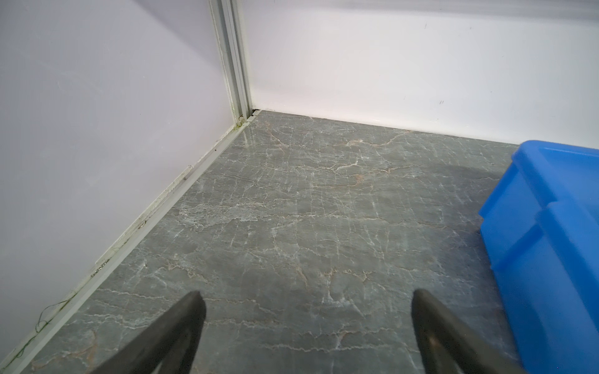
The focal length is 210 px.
(1) In three-dimensional space, how far apart are the spot at pixel 177,246 and the spot at pixel 390,208? Round it. Tell me briefly.
Solution: Around 0.25 m, point to point.
(2) Along the viewing direction, how far away is the spot at pixel 383,289? Round it. Tell me briefly.
Solution: 0.19 m, roughly.
(3) Report the depth value at the spot at pixel 305,126. Round it. Tell me briefly.
Solution: Depth: 0.41 m.
(4) Could you estimate how far the spot at pixel 85,190 is from the camera? Round it. Tell me briefly.
Solution: Estimated at 0.22 m.
(5) Estimate the real-world distance between the spot at pixel 500,290 and the spot at pixel 383,289. Round it. Tell me briefly.
Solution: Around 0.10 m.
